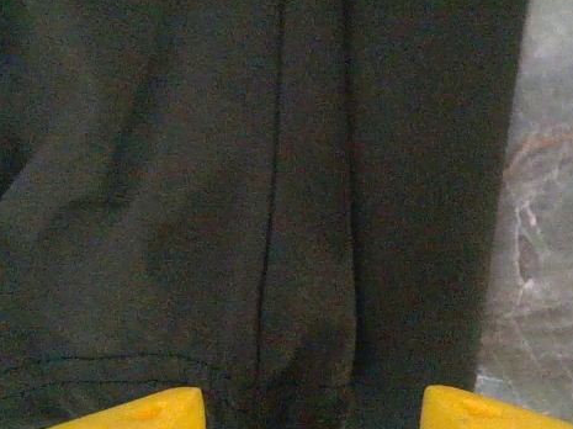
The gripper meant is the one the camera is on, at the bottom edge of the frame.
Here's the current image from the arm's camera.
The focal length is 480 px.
The Euclidean distance from the gripper fingertips to the wrinkled black cloth at [213, 154] is 6.1cm.
